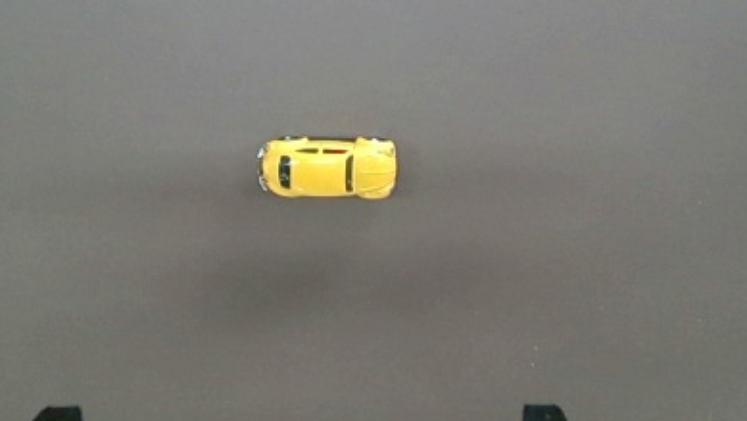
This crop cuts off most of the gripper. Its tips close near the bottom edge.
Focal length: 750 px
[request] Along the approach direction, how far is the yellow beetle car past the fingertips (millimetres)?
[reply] 410 millimeters
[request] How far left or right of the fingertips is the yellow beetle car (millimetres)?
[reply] left 30 millimeters
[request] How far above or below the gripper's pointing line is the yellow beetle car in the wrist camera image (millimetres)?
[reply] up 3 millimeters
